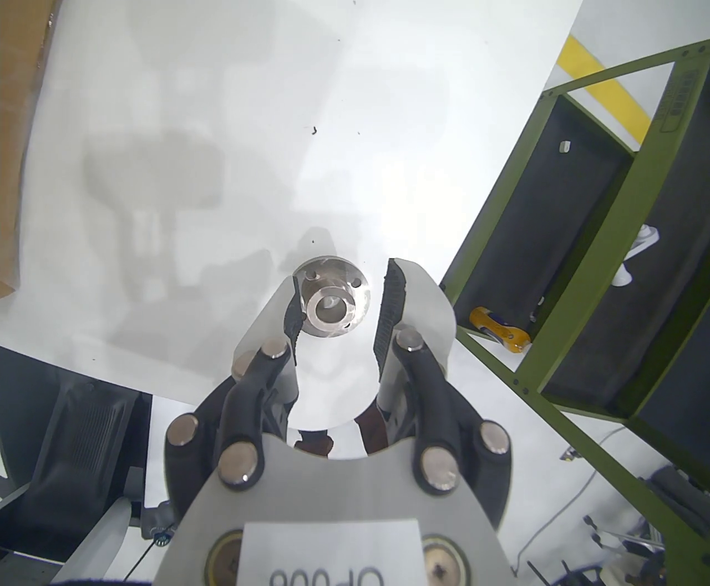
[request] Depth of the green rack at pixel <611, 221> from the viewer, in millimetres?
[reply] Relative to the camera, the green rack at pixel <611, 221> sits at a depth of 415 millimetres.
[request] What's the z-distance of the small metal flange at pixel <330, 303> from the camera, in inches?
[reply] Along the camera's viewing axis, the small metal flange at pixel <330, 303> is 6.5 inches out.
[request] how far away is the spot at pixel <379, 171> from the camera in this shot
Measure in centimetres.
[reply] The spot at pixel <379, 171> is at a depth of 16.4 centimetres.
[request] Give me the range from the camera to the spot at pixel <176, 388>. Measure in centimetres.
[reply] The spot at pixel <176, 388> sits 19.3 centimetres from the camera.
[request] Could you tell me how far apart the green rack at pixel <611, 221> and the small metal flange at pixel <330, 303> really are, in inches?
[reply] Going straight from the green rack at pixel <611, 221> to the small metal flange at pixel <330, 303> covers 21.4 inches.
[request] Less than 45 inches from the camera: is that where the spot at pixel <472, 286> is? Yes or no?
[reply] yes
